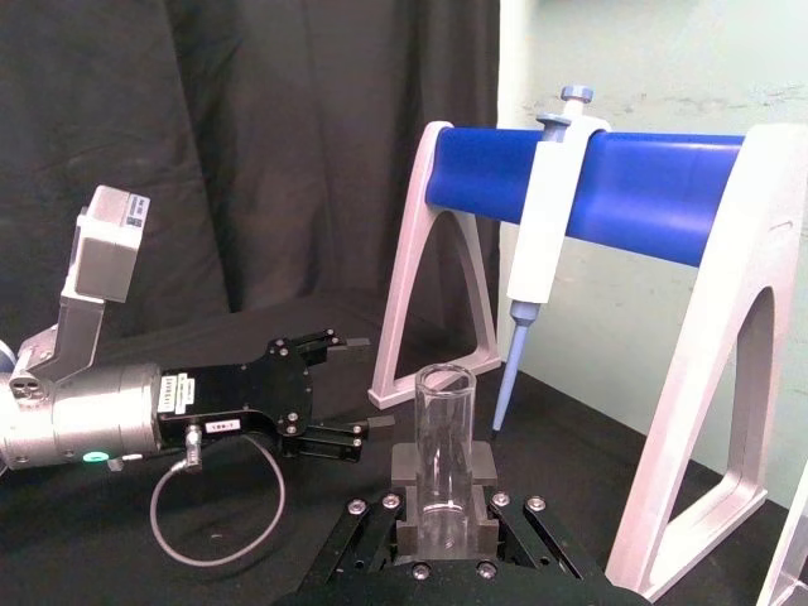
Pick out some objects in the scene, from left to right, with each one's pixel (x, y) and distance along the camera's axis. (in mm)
1. white and blue pipette: [561, 150], 304 mm
2. blue and white rack: [729, 208], 244 mm

